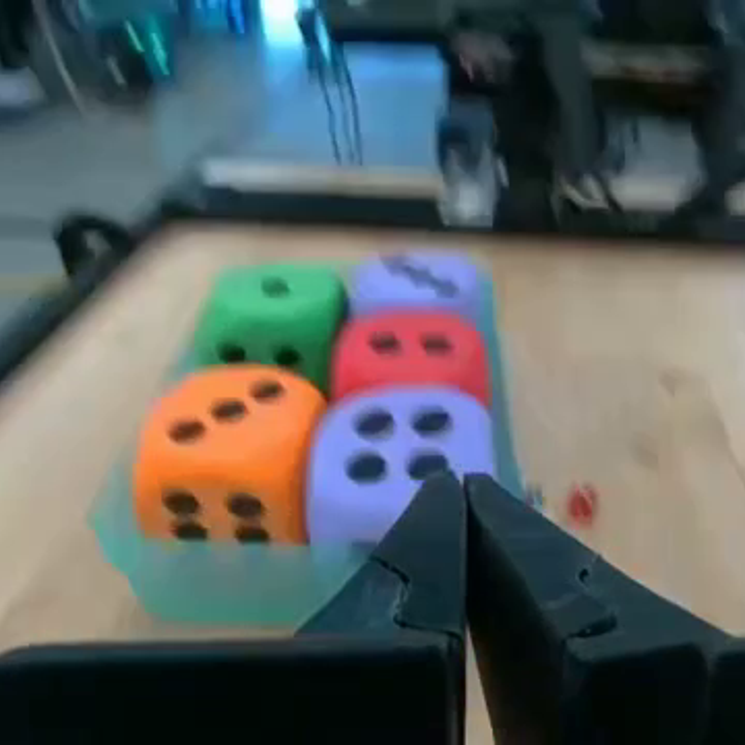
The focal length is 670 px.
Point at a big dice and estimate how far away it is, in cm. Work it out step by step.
Location: (400, 348)
Endpoints: (335, 352), (488, 361)
Size in pixels = sqrt((488 - 335)^2 + (361 - 352)^2) = 153 px
True size: about 8.0 cm
Depth = focal length * true size / size in pixels = 670 * 8.0 / 153 = 35.0 cm
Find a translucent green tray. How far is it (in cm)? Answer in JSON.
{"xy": [201, 582], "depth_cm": 28.9}
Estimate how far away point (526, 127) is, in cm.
31.9
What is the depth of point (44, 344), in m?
0.51
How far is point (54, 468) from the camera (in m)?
0.40
